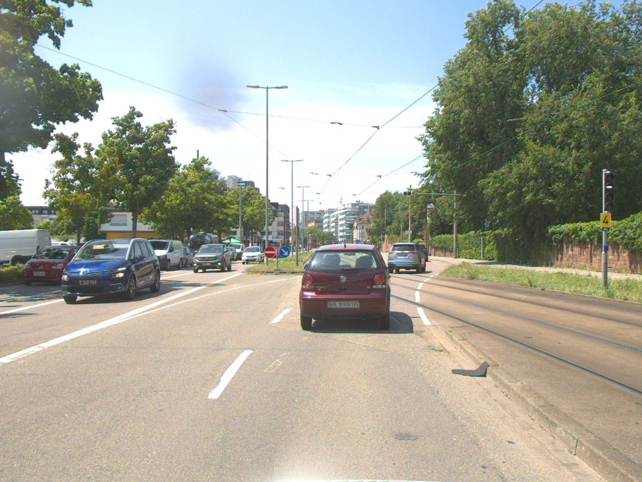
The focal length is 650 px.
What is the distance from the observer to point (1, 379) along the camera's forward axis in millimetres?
7468

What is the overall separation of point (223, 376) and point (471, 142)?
145 ft

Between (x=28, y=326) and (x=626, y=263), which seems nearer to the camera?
(x=28, y=326)

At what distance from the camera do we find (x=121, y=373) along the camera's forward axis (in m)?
7.77

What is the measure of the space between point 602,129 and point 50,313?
34.5m

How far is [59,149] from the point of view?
2837cm

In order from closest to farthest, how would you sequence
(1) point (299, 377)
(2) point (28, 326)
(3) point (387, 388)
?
(3) point (387, 388) → (1) point (299, 377) → (2) point (28, 326)

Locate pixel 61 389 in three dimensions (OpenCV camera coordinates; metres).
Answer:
(-2.73, 1.49, 6.95)

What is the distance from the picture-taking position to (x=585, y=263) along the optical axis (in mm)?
35577

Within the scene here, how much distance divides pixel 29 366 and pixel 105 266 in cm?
1001

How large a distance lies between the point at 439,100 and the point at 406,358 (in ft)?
136

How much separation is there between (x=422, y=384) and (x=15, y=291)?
19482 millimetres

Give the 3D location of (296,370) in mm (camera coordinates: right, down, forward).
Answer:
(-296, 1497, 7974)

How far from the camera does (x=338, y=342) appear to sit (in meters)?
10.2

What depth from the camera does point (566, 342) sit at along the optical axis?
32.1 feet

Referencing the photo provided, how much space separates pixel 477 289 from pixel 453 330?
37.4 feet

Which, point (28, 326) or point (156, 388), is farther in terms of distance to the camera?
point (28, 326)

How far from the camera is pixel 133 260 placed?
1851 centimetres

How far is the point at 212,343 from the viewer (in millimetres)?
10119

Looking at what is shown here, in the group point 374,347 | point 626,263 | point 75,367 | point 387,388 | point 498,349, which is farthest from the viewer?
point 626,263

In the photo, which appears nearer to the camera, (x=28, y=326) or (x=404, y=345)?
(x=404, y=345)

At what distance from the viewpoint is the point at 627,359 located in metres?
8.17

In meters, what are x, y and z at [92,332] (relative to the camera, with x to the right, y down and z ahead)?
(-3.90, 1.49, 11.25)
